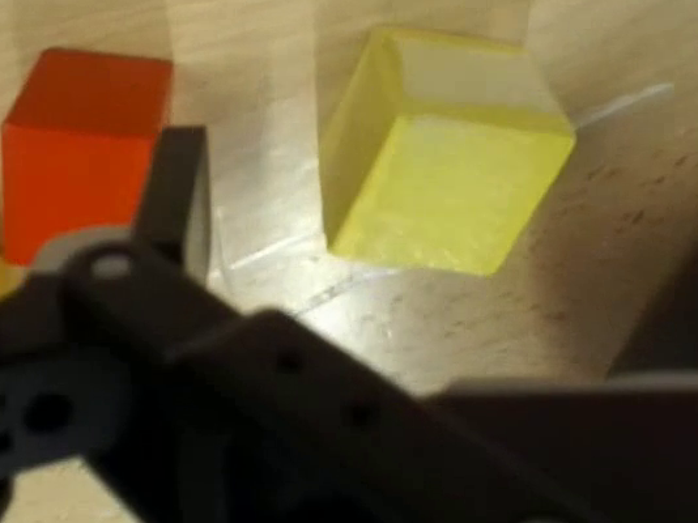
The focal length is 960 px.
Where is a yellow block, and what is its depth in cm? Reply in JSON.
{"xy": [450, 134], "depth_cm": 16.8}
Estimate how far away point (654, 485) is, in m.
0.082
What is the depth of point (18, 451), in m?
0.113
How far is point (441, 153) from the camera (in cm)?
17.0
